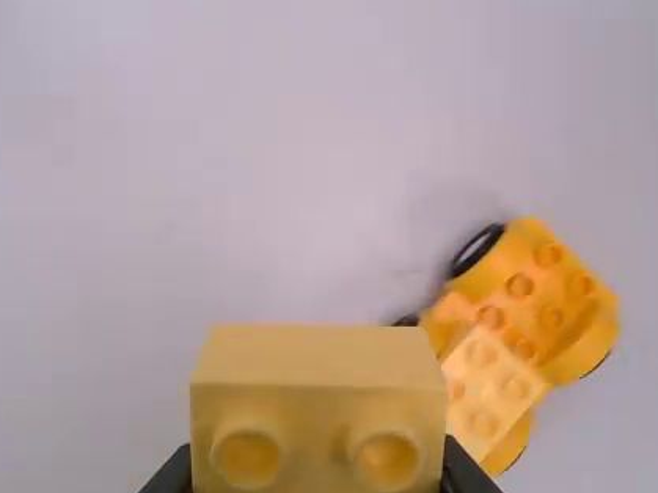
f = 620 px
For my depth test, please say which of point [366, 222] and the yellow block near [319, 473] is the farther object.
point [366, 222]
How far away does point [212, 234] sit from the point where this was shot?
9.4 in
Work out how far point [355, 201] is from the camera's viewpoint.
9.6 in
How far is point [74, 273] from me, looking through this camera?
9.1 in
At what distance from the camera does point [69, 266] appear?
9.1 in
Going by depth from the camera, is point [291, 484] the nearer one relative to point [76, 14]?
yes
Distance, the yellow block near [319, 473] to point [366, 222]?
6.7 in
